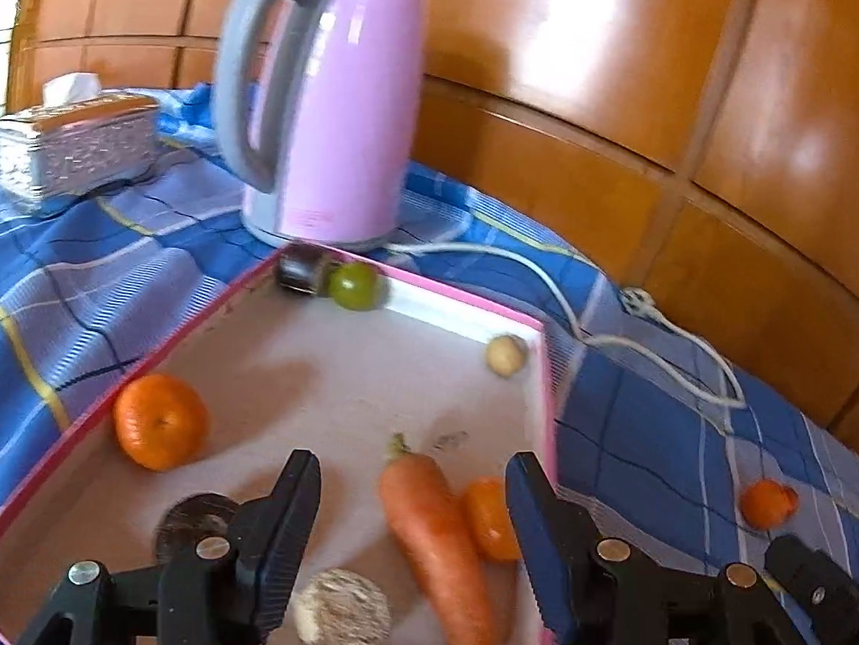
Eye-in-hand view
1. i wonder if the green fruit is wider than 6 centimetres
nope
2. The pink-edged white tray or the green fruit: which one is nearer the camera?
pink-edged white tray
3. Estimate how far from the lens the pink kettle is. Answer in cm. No need to be exact. Just the number.
31
